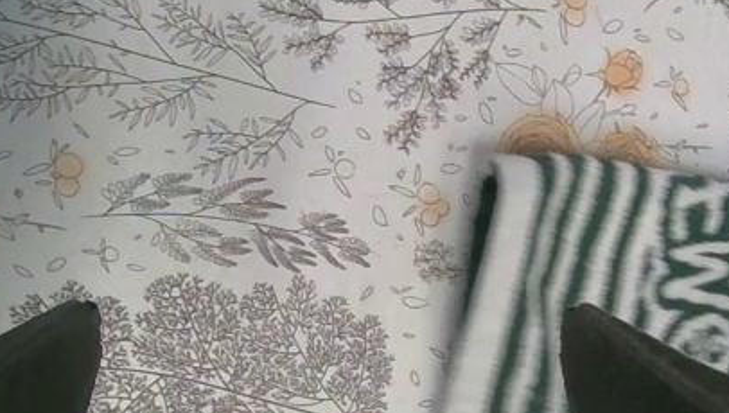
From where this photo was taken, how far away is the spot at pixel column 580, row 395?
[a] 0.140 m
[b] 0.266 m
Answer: a
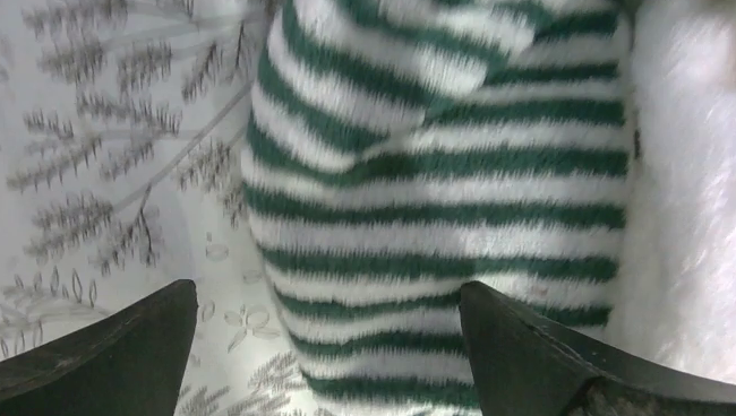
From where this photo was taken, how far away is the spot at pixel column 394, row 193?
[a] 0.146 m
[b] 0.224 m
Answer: a
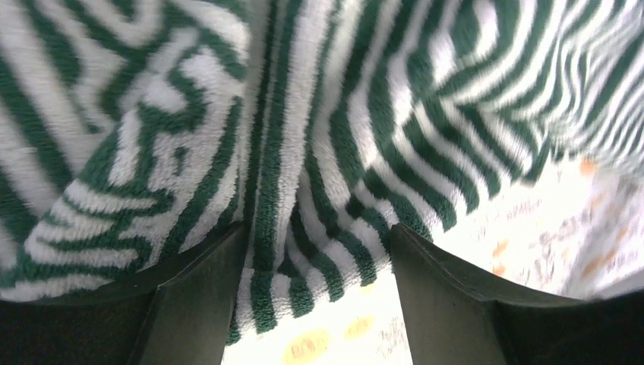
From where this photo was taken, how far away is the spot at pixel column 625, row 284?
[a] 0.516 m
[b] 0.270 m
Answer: a
